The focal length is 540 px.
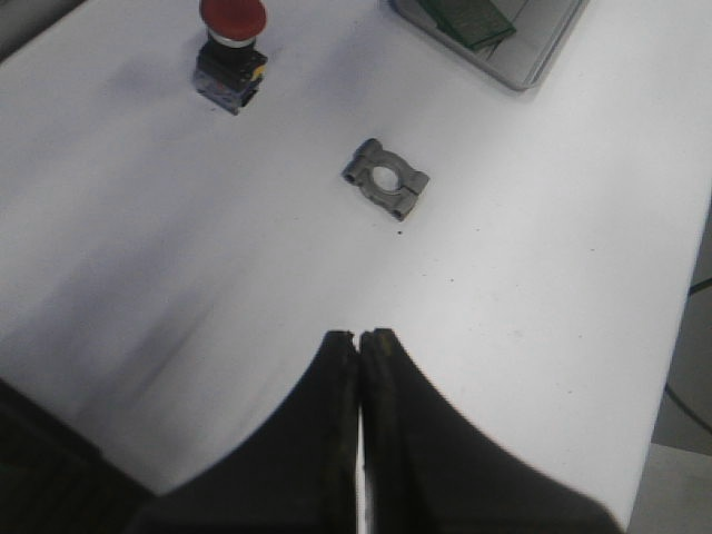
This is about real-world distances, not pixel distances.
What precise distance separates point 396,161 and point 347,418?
1.040 feet

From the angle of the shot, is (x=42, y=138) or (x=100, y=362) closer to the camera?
(x=100, y=362)

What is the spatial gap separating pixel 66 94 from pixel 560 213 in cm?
36.2

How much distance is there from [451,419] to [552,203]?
1.235 feet

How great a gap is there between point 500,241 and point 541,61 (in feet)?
0.621

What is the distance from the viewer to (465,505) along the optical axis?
5.7 cm

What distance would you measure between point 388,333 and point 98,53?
35.0cm

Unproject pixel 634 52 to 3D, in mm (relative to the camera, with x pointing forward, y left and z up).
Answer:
(529, -267, 182)

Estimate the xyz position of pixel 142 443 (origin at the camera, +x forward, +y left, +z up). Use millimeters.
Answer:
(292, 114, -107)

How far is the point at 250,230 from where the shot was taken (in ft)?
1.167

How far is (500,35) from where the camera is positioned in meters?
0.485

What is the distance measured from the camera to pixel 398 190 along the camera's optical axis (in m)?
0.383

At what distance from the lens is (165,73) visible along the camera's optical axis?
0.386 m

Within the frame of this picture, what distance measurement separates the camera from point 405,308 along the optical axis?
0.361m

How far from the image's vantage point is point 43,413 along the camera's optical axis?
11.21 inches

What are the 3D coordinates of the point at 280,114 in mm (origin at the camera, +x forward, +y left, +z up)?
(397, 55, 93)

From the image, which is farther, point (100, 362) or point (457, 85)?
point (457, 85)

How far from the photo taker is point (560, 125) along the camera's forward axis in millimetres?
464

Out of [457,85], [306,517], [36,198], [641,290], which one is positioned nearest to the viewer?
[306,517]

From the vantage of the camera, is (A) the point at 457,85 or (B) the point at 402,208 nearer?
(B) the point at 402,208

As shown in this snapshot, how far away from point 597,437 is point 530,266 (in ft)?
0.396

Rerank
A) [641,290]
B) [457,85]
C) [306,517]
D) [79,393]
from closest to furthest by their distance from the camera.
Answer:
[306,517]
[79,393]
[641,290]
[457,85]

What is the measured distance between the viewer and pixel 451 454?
71mm
